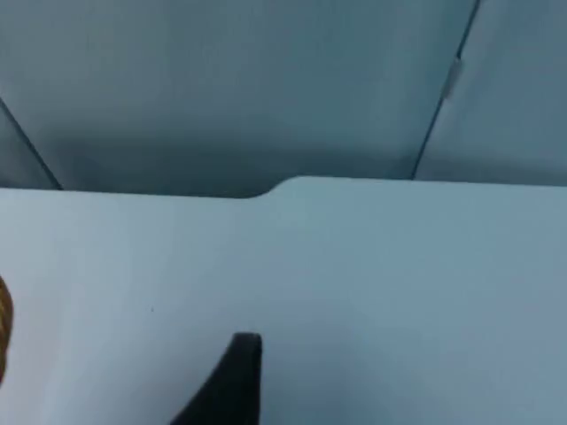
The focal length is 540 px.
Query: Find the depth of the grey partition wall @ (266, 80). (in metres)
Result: 0.457 m.
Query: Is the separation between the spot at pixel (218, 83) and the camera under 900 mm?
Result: Yes.
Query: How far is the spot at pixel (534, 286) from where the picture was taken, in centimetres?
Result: 47.5 cm.
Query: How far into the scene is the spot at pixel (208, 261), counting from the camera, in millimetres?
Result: 481 mm.
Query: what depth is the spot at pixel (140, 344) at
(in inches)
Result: 17.5 in.
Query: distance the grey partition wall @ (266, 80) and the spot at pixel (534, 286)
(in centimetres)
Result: 29.3 cm.
